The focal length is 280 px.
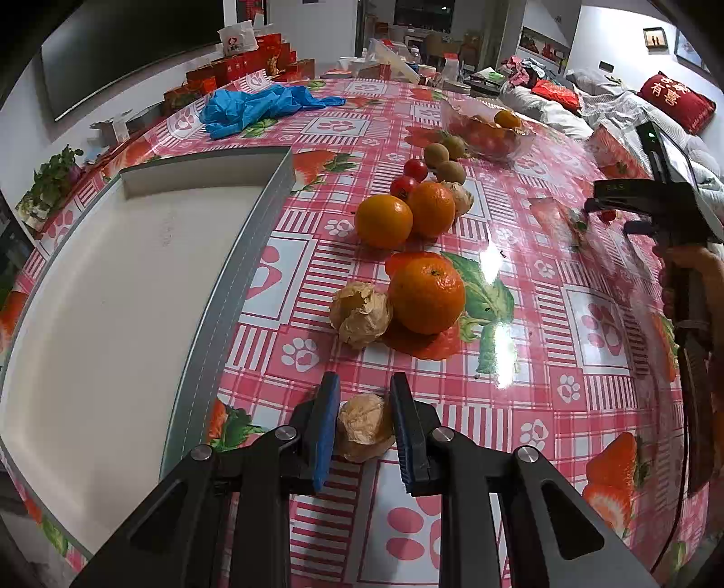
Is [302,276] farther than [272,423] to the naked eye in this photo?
Yes

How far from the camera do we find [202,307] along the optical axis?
14.3 centimetres

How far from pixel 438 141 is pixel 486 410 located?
301 mm

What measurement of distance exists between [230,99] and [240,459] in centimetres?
49.0

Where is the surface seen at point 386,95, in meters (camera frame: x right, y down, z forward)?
(0.041, -0.395, 0.403)

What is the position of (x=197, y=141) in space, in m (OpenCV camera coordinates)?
(-0.229, -0.230, 0.280)

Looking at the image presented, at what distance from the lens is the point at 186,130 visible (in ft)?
0.94

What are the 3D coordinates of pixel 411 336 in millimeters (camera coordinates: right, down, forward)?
(24, 14, 145)

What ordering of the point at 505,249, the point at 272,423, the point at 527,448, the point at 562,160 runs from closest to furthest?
1. the point at 527,448
2. the point at 272,423
3. the point at 505,249
4. the point at 562,160

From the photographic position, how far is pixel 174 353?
0.417 feet

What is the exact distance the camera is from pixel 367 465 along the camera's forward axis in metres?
0.11

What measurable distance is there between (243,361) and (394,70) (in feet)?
2.65

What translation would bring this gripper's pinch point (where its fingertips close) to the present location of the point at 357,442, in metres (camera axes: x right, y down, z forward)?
(-0.003, 0.016, -0.033)

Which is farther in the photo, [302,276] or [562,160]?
[562,160]

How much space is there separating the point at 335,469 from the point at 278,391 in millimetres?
46

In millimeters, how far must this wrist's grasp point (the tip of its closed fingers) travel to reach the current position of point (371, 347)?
19

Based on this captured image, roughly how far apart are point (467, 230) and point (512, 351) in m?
0.10

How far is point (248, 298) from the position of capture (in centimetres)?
15.2

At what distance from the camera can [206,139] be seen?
28.3cm

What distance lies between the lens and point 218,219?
184 millimetres

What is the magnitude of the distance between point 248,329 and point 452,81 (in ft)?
2.55

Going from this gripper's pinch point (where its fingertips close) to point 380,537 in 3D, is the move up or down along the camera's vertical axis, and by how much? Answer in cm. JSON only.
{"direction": "down", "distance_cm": 6.4}

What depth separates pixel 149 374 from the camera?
118mm

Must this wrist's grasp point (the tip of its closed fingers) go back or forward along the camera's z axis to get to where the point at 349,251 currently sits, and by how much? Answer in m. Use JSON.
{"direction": "forward", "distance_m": 0.045}

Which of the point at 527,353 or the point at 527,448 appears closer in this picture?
the point at 527,448

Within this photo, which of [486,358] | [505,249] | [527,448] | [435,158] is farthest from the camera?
[435,158]

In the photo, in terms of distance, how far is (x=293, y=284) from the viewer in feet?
0.52
